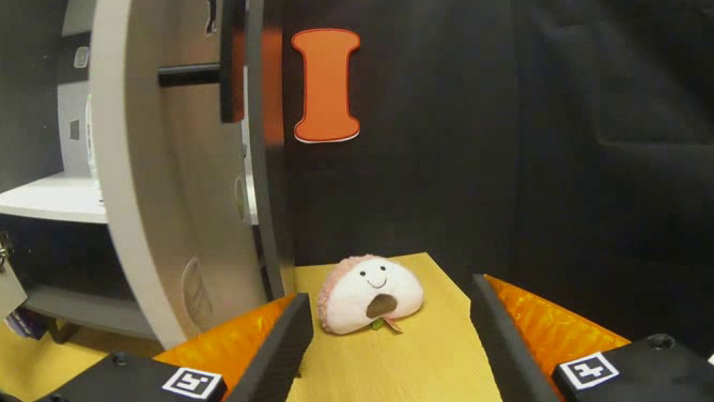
depth at the surface at (x=258, y=369) (millimeters): 93
range to the surface at (x=634, y=235) (millimeters): 621
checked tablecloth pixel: Checked tablecloth not found.
pixel of the soft round plush toy: (x=370, y=295)
